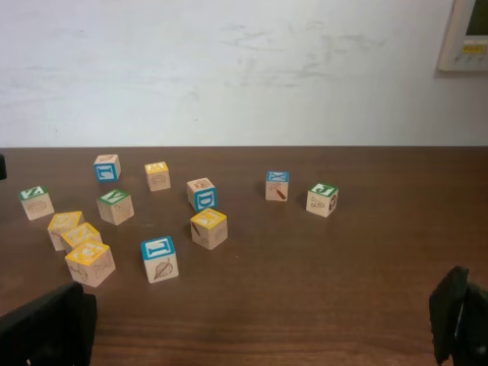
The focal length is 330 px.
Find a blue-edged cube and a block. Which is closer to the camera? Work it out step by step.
Blue-edged cube: pixel (107, 162), depth: about 49.6 cm
Block: pixel (157, 248), depth: about 32.7 cm
Comparison: 32.7 < 49.6
Answer: block
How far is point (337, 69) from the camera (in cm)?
56.0
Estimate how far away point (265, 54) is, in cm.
54.7
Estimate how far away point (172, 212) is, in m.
0.434
